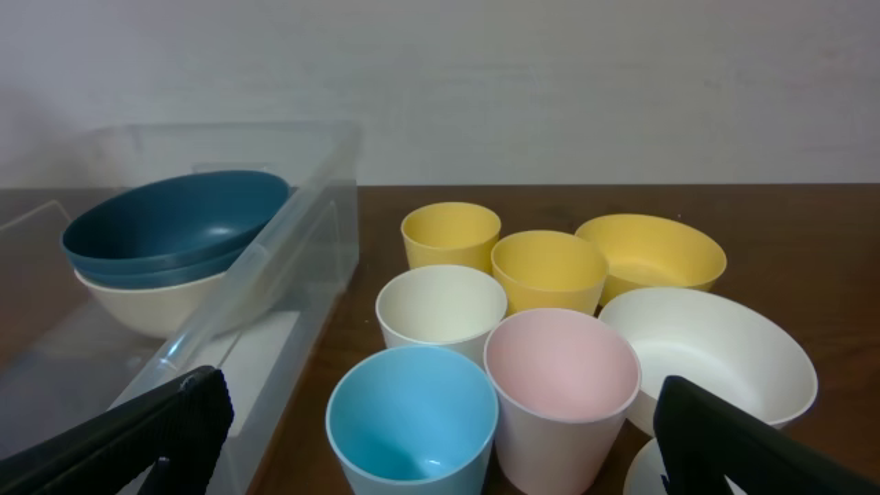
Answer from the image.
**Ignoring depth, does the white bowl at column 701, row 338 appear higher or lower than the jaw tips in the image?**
higher

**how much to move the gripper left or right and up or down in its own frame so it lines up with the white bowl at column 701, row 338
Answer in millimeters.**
right by 192 millimeters / down by 124 millimeters

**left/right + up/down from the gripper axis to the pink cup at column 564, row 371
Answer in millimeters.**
right by 74 millimeters / down by 104 millimeters

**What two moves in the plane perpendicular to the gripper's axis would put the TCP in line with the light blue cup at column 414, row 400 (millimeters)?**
left by 12 millimeters / down by 108 millimeters

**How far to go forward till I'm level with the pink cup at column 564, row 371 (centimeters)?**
roughly 13.5 centimeters

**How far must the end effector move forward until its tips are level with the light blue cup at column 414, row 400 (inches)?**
roughly 4.5 inches

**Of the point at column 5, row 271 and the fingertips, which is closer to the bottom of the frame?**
the fingertips

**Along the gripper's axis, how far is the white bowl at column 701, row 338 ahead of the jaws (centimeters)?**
roughly 19.5 centimeters

